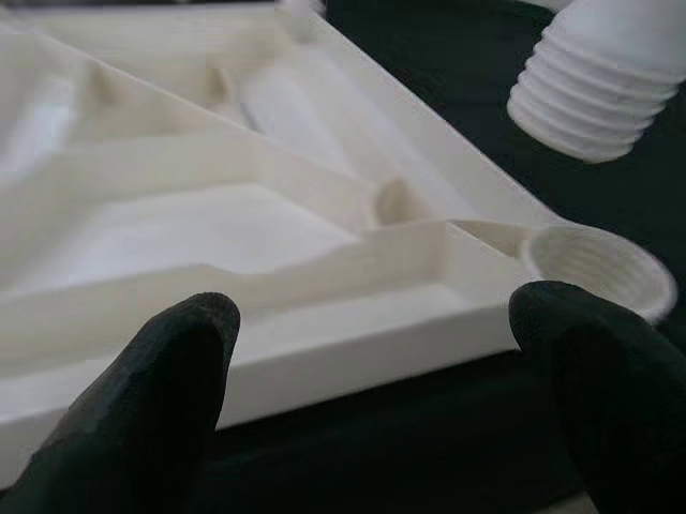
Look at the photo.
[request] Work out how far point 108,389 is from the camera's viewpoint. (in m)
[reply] 0.061 meters.
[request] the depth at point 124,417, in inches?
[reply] 2.3 inches.
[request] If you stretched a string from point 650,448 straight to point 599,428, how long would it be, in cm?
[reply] 0.9 centimeters.
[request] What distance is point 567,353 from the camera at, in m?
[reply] 0.079 meters.
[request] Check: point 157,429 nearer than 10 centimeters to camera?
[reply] Yes.
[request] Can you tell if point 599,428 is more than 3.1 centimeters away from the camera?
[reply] Yes.
